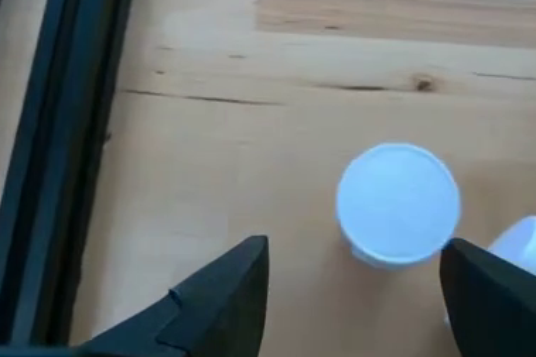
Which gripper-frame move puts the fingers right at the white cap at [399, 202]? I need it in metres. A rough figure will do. right by 0.01 m, up by 0.02 m and back by 0.01 m
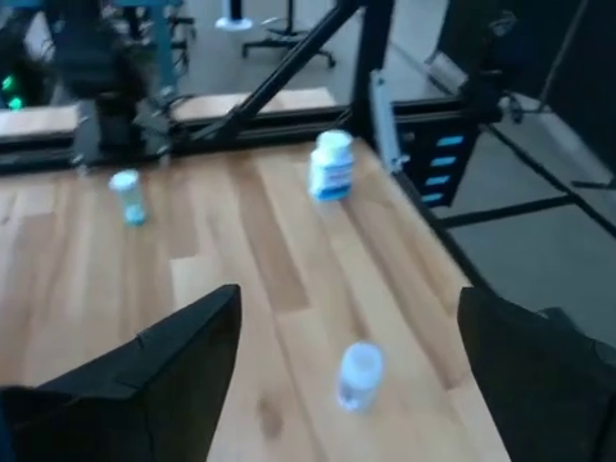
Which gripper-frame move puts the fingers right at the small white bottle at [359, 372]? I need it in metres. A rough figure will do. right by 0.02 m, down by 0.15 m and forward by 0.17 m
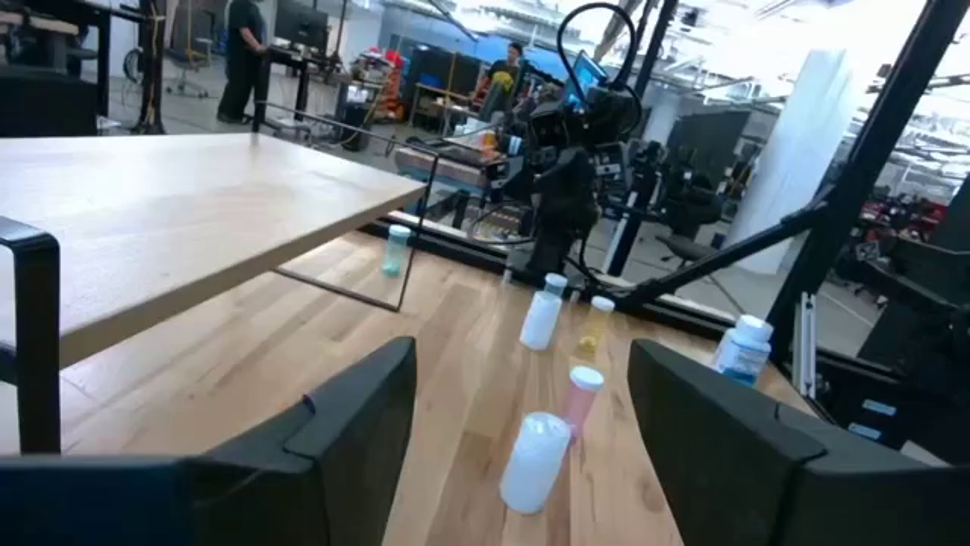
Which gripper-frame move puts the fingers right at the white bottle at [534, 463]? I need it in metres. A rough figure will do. right by 0.02 m, down by 0.16 m and forward by 0.16 m
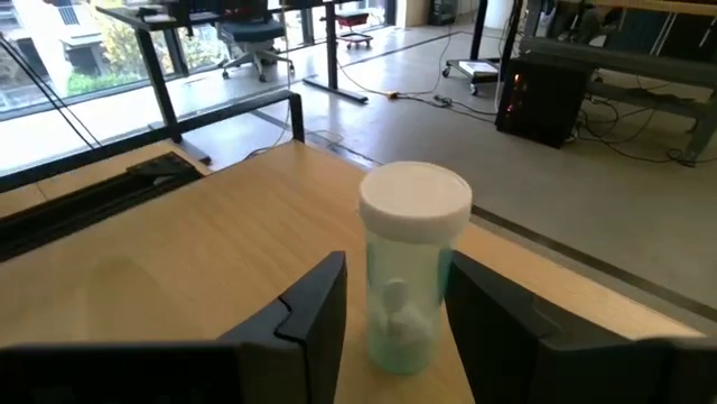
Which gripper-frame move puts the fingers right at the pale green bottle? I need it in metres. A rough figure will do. right by 0.00 m, up by 0.01 m and back by 0.02 m
